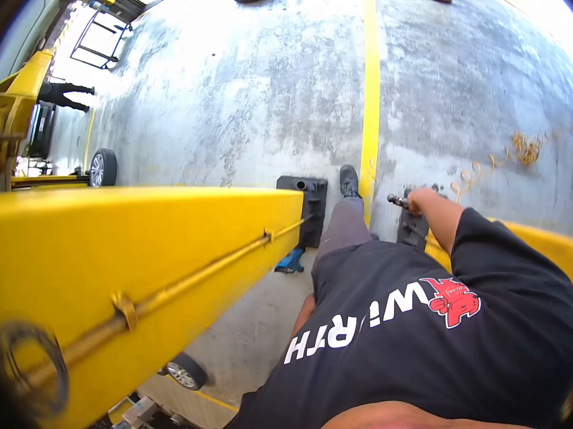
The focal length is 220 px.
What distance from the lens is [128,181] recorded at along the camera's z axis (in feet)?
6.123

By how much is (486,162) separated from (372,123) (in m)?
0.873

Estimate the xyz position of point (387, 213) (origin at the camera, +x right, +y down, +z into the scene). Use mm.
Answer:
(628, -6, 1274)

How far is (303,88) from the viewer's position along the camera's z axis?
51.96 inches

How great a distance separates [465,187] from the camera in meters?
1.052

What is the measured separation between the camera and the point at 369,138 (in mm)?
1250

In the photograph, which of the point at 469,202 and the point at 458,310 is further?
the point at 469,202

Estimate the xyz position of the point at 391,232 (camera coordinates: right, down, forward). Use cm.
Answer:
(66.1, 11.3, 127.2)

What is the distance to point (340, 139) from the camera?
131.5cm

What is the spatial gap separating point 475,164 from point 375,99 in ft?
2.593

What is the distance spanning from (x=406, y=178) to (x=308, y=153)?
0.651 m

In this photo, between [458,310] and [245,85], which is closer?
[458,310]

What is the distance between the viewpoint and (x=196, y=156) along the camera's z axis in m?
1.569

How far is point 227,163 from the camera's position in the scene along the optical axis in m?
1.512

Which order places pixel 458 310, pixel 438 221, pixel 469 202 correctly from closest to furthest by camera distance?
pixel 458 310 < pixel 438 221 < pixel 469 202

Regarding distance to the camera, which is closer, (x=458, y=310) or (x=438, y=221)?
(x=458, y=310)

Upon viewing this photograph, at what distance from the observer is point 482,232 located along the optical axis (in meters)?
0.205

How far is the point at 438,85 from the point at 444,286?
1.538 metres

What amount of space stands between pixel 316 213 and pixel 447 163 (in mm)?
935

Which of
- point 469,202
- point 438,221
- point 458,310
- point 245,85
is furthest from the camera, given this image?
point 245,85

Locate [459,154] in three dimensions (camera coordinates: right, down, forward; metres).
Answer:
(1.127, -0.398, 1.075)

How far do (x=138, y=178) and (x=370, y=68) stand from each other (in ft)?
7.276

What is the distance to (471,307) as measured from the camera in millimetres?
134
